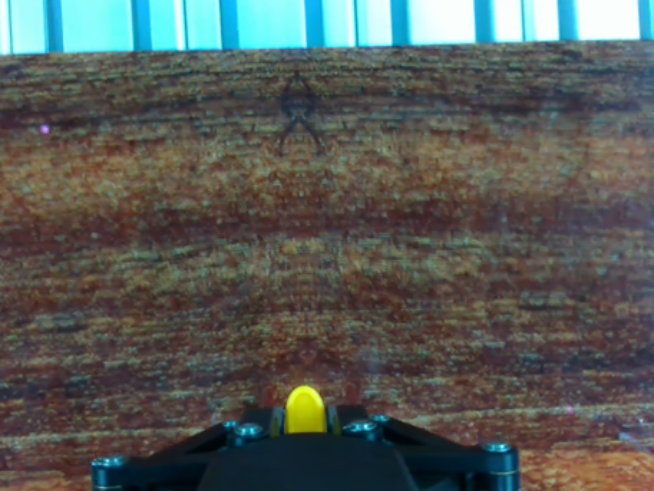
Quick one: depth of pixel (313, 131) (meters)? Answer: 0.296
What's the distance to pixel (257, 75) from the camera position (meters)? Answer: 0.294
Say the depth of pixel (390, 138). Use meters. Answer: 0.299
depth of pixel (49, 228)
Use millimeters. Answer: 287
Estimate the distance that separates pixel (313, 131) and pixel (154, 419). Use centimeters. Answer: 14.9
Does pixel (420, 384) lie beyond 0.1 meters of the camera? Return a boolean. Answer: true
